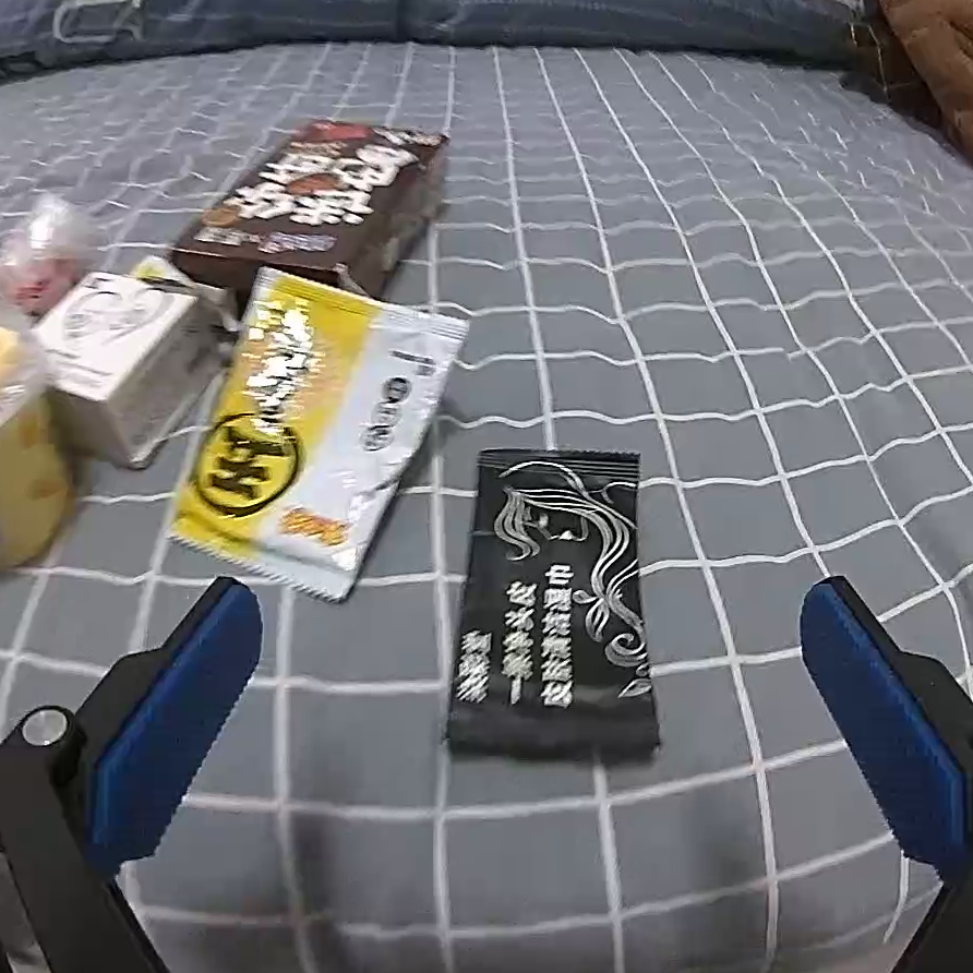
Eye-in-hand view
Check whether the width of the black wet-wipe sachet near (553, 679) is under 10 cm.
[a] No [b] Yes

b

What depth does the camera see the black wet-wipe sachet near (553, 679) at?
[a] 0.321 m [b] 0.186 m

b

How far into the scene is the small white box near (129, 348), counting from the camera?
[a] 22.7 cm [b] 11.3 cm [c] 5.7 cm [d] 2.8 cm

a

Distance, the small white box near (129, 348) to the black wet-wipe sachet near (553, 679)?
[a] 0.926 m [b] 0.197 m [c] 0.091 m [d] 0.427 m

b

